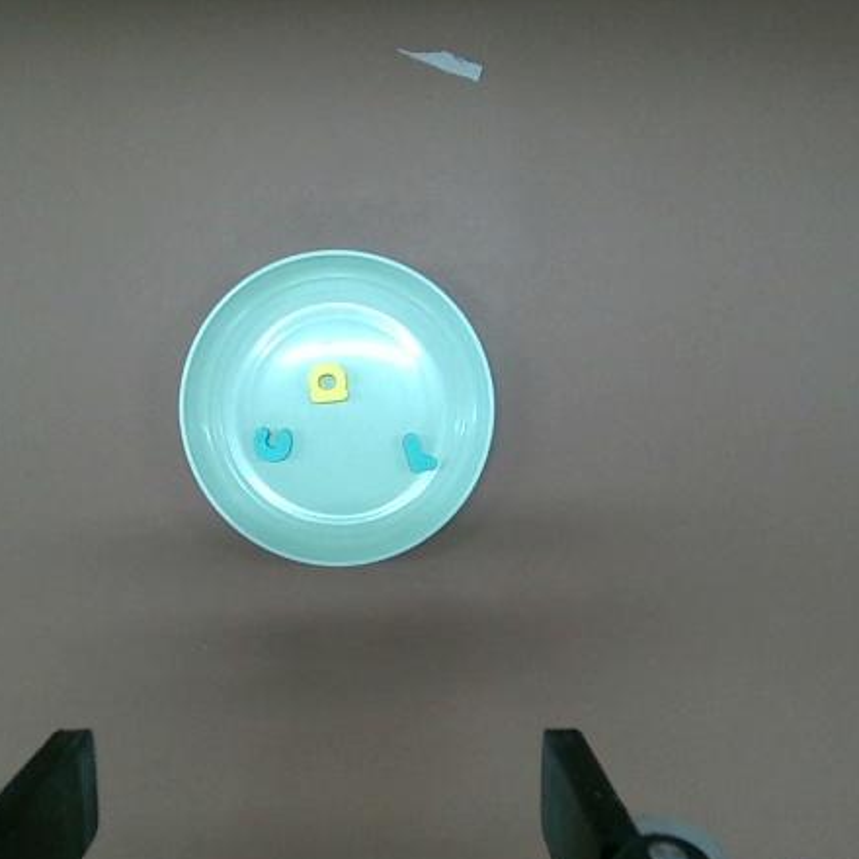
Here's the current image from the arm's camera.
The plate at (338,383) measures 197 millimetres across.
